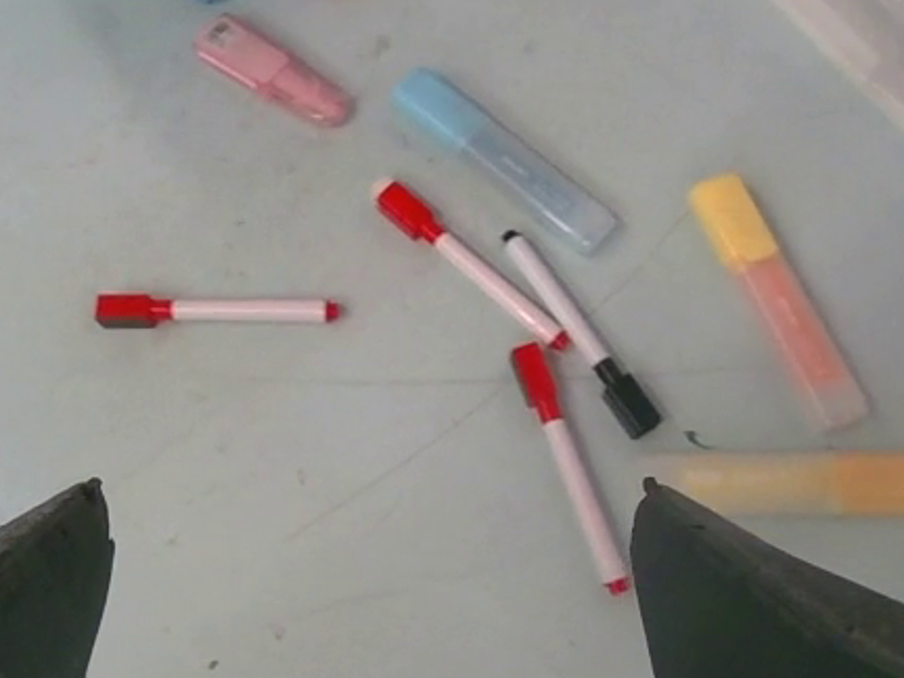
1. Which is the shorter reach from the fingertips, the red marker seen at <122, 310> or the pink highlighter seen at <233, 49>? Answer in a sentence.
The red marker is the closer one.
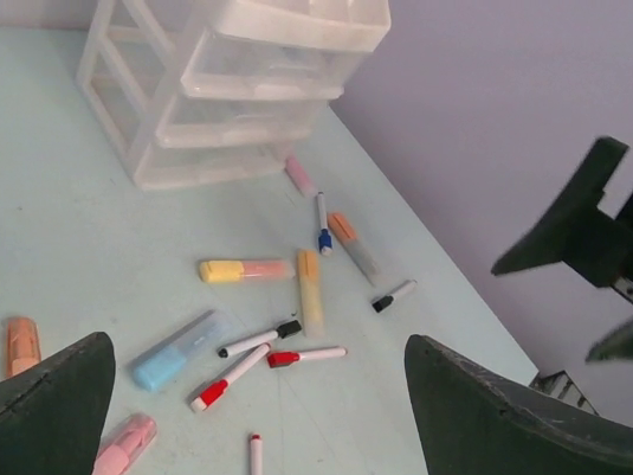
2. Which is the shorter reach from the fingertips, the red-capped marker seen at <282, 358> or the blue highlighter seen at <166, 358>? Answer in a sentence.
The blue highlighter is the closer one.
